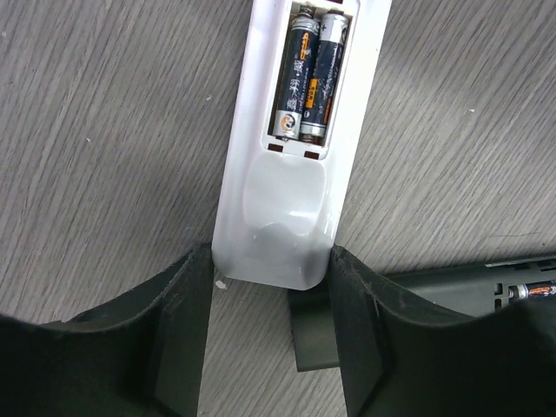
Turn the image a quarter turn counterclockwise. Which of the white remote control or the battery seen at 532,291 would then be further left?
the white remote control
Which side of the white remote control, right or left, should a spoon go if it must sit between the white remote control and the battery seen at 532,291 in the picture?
right
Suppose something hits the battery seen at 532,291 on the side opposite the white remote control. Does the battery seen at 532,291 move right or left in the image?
left
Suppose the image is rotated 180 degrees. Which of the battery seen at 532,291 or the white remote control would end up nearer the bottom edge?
the white remote control
